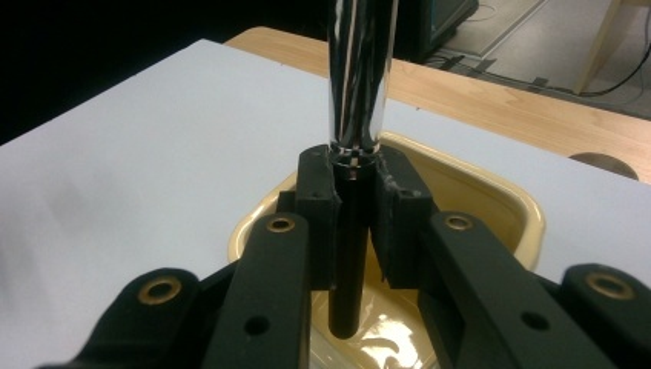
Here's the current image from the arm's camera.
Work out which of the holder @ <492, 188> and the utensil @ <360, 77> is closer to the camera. utensil
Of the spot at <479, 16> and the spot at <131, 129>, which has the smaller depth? spot at <131, 129>
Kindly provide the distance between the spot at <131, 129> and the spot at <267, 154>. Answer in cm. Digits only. 19.2
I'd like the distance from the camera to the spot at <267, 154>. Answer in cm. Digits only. 31.9
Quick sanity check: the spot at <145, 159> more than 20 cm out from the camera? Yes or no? Yes.
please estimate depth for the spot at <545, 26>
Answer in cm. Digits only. 169.9
